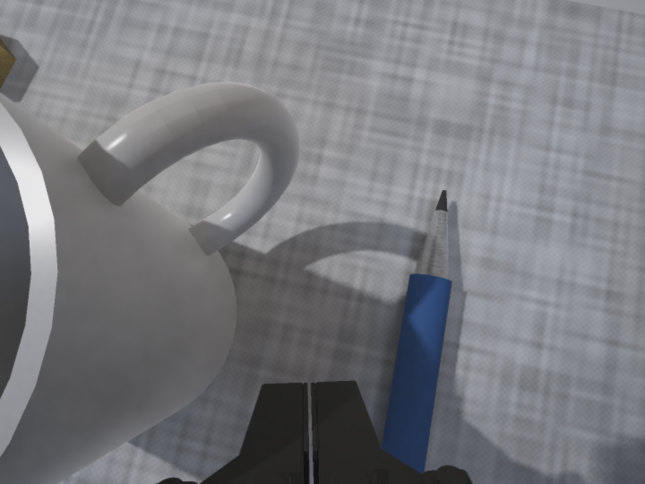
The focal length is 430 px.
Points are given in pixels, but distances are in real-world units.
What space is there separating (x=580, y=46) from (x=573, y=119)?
30 millimetres

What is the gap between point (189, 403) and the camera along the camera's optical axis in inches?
5.51

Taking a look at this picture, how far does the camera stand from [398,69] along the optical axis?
161mm

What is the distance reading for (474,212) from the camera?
151 mm

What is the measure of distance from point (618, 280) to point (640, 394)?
3.7 cm

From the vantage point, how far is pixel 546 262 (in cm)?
14.7

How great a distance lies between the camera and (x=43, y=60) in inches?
6.43

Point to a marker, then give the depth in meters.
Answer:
(420, 348), 0.129 meters

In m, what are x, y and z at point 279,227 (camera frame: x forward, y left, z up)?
(0.150, 0.015, 0.005)

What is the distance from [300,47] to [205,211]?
2.84 inches

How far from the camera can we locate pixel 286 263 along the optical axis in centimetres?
14.8

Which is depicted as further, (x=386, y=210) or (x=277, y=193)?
(x=386, y=210)

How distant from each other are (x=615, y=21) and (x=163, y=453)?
0.22 meters

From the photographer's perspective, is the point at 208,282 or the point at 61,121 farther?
the point at 61,121

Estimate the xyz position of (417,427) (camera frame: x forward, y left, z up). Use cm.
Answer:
(12.5, -2.8, -5.4)

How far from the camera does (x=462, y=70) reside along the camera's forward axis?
16.1cm

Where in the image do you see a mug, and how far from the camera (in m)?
[118, 272], 0.064 m

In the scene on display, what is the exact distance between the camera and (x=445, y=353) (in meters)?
0.14

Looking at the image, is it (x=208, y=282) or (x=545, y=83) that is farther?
(x=545, y=83)
